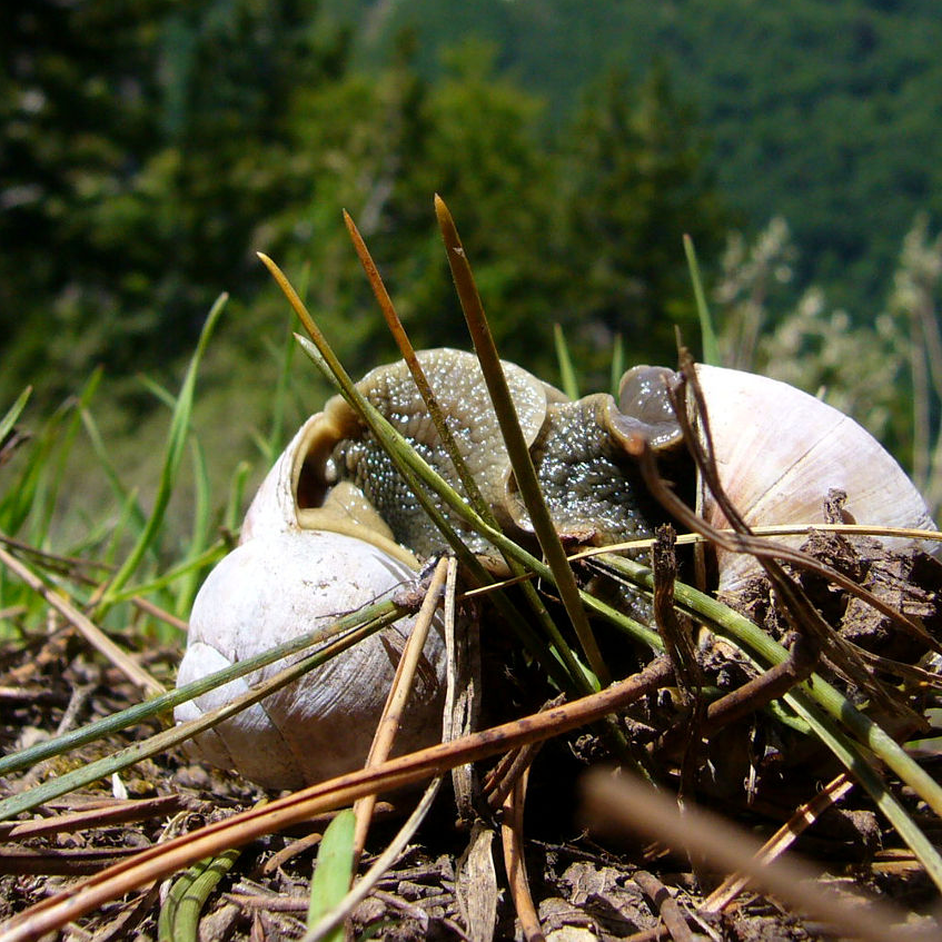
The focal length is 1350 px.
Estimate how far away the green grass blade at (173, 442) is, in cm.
21.5
